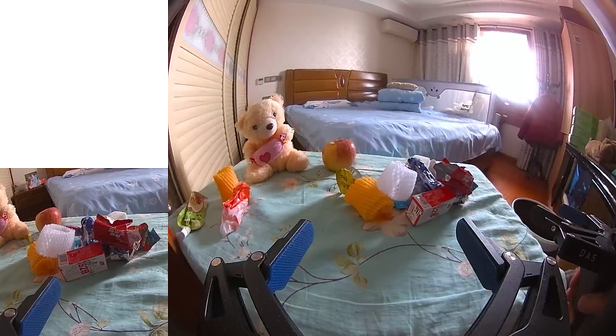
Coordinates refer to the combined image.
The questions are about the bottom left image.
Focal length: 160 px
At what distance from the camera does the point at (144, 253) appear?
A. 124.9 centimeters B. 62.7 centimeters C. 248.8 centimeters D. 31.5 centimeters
D.
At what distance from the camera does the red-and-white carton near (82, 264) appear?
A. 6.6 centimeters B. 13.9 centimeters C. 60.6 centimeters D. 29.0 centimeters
D.
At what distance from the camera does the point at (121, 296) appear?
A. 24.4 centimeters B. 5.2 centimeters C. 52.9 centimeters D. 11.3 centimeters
A.
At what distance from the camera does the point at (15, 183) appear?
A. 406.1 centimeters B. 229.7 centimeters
B.
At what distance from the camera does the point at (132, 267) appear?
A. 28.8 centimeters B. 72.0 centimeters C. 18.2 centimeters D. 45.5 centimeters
A.
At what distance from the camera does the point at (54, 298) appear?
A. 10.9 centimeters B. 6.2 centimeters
A.
